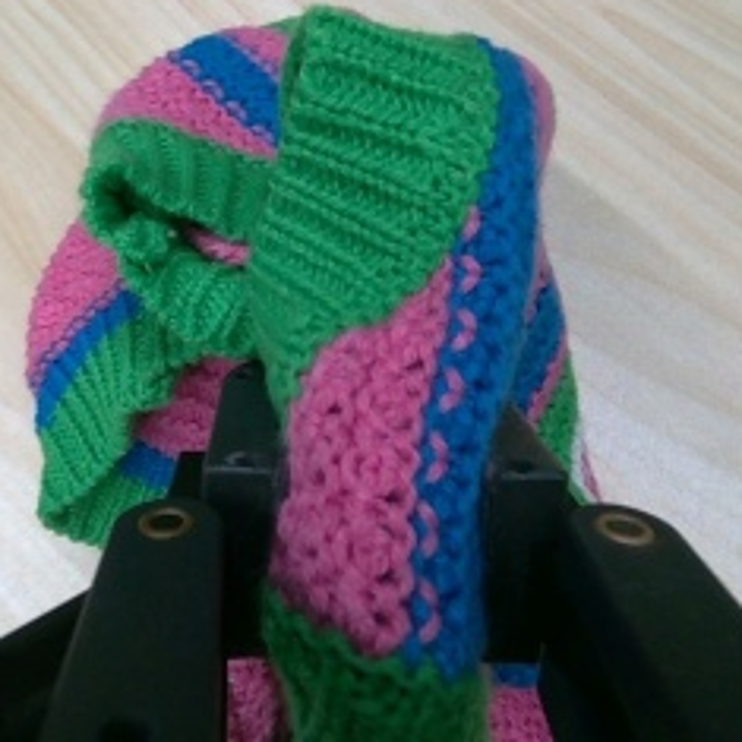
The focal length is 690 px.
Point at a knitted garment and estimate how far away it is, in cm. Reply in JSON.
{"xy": [304, 235], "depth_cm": 8.4}
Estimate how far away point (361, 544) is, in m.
0.07
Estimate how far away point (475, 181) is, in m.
0.08
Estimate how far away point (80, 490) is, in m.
0.12
